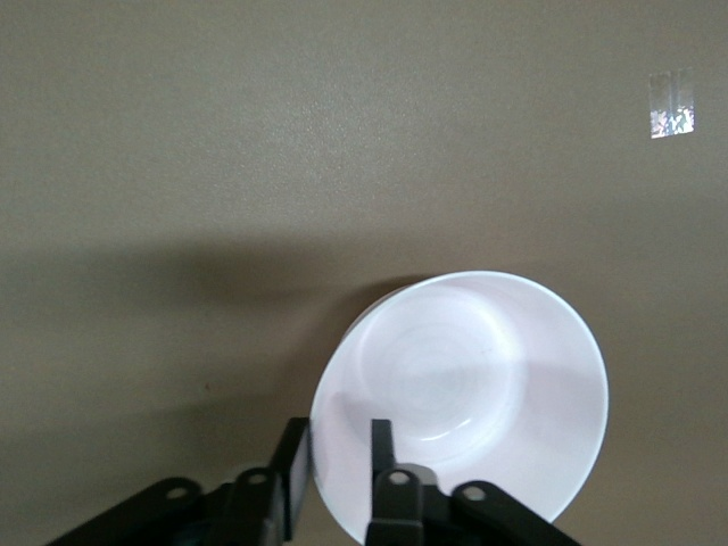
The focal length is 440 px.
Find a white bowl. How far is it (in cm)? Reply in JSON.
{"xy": [481, 364], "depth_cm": 18.5}
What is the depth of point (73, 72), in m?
0.156
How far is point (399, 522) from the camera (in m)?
0.092
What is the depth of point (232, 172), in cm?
17.1
